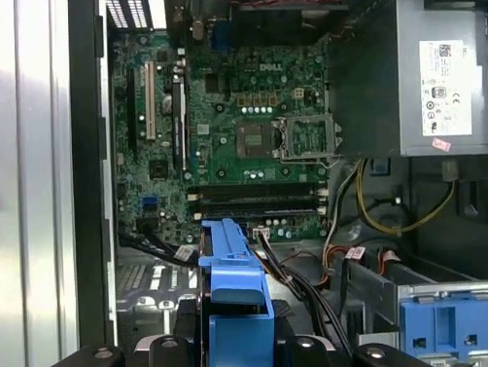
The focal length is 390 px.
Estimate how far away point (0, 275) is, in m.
0.45
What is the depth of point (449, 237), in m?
0.38
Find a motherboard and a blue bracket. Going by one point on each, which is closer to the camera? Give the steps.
Motherboard: at (224, 130), depth ≈ 44.5 cm
Blue bracket: at (457, 325), depth ≈ 30.4 cm
Compare the depths: 30.4 < 44.5
Closer to the camera: blue bracket
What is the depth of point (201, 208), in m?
0.43
